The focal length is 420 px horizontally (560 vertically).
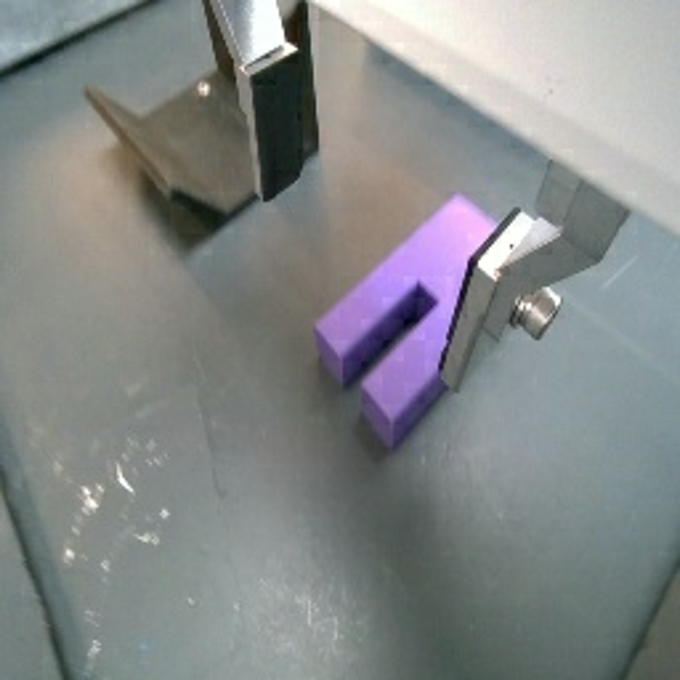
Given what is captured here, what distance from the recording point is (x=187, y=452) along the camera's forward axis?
7.58 inches

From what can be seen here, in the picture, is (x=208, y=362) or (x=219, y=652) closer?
(x=219, y=652)

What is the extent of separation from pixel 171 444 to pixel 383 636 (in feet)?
0.371

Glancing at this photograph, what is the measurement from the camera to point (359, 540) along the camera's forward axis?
6.67 inches

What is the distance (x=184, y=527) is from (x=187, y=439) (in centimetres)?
3.2

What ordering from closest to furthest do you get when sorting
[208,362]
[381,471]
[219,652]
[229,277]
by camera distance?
1. [219,652]
2. [381,471]
3. [208,362]
4. [229,277]

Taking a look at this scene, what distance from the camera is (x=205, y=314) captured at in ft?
0.752

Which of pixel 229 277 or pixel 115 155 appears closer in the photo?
pixel 229 277

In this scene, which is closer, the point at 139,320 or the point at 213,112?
the point at 139,320

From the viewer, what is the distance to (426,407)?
0.189 metres

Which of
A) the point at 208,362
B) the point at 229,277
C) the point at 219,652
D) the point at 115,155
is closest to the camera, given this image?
the point at 219,652

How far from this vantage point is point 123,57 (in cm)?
37.5

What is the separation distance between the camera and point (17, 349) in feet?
0.751

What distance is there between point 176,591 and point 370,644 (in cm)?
7.8

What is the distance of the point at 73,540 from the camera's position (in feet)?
0.584

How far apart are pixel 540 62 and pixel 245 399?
0.167m

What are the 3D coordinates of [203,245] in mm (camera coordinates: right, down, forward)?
(-79, -45, 254)

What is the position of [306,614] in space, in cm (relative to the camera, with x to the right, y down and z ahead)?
(-1.0, 7.8, 15.8)

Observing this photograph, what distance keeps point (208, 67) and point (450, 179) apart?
0.225 metres

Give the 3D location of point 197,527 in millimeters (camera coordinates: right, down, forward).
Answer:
(-57, 59, 176)

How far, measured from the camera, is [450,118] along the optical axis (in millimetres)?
295

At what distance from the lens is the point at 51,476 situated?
0.192 metres

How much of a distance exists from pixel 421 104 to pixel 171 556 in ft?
0.896
